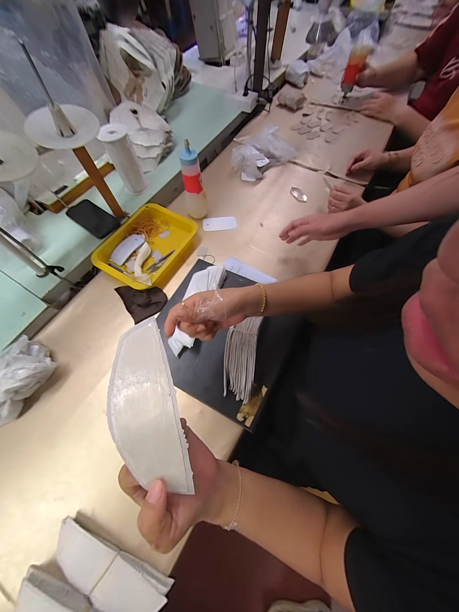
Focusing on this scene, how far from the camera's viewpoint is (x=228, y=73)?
102.0cm

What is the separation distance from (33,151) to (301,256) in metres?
0.620

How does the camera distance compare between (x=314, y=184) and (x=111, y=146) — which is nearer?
(x=111, y=146)

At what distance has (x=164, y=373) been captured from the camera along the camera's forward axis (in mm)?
207

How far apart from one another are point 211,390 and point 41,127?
60.5cm

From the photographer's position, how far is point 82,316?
0.535m

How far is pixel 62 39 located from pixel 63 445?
994 mm

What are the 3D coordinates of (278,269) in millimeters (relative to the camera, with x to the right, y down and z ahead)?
(137, -103, 587)

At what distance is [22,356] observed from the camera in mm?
419

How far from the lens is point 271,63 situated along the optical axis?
0.917 metres

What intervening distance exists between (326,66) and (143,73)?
35.88 inches

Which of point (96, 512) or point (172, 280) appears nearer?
point (96, 512)

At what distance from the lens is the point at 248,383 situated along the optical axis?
0.398 m

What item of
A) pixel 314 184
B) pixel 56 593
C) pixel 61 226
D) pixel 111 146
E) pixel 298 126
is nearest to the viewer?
pixel 56 593

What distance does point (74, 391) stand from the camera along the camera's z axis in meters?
0.452

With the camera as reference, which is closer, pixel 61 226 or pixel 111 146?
pixel 111 146

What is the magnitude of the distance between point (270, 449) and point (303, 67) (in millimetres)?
1506

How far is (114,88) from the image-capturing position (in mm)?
726

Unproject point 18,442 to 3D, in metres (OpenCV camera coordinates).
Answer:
(-0.415, 0.268, 0.413)

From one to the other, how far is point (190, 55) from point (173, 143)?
69.6 centimetres

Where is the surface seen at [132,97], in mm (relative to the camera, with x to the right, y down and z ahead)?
(-345, -744, 749)

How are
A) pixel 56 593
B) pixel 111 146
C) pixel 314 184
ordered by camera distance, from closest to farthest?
pixel 56 593 < pixel 111 146 < pixel 314 184

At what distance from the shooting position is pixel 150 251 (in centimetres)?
58.1
